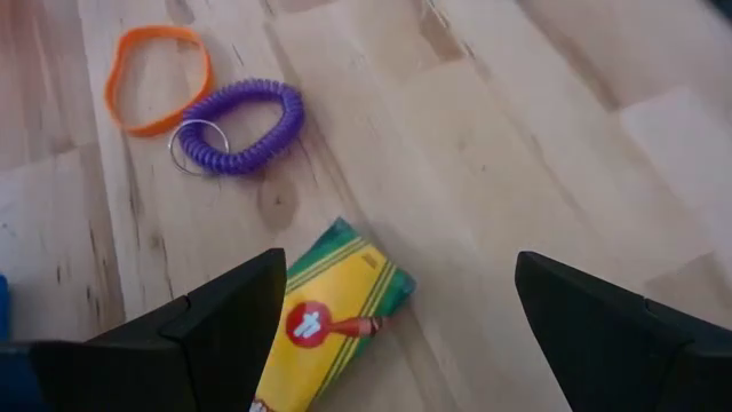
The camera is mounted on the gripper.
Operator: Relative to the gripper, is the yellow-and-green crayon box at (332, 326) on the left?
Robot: Yes.
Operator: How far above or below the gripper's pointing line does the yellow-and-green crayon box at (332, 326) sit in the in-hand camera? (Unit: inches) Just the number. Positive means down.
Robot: 0.8
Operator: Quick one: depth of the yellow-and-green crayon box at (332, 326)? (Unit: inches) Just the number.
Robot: 4.7
